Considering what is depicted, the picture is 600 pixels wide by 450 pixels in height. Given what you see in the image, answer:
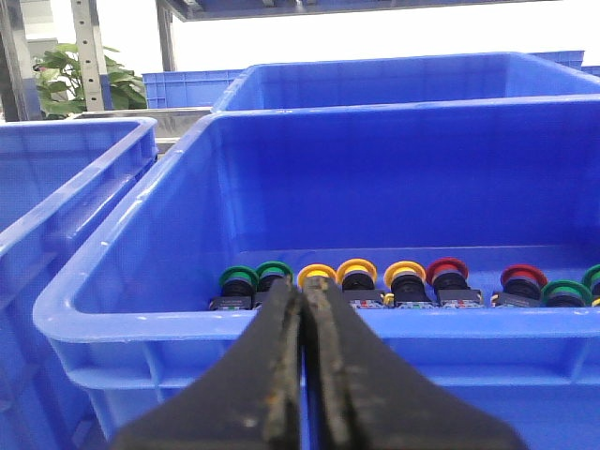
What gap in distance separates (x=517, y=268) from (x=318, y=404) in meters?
0.382

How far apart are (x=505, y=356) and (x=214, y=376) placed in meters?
0.144

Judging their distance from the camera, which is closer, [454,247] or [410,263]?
[410,263]

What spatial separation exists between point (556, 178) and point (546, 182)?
10 mm

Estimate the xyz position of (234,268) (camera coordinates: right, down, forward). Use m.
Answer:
(-0.061, 0.058, 0.429)

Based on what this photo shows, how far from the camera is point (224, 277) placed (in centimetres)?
43.0

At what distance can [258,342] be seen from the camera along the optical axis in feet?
0.281

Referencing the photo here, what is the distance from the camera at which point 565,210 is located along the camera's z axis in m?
0.482

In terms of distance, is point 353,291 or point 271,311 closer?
point 271,311

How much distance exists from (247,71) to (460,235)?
0.398 metres

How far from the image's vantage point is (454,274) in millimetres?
416

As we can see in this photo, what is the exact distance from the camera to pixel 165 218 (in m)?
0.313

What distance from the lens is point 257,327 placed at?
9.3 cm

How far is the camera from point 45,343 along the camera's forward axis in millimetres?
274

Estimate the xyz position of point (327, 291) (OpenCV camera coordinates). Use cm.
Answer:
(0.7, 2.1, 11.2)

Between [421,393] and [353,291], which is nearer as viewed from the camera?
[421,393]

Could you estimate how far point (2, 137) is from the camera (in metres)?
0.466

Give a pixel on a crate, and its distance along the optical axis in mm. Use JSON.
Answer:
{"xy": [441, 323], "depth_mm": 168}
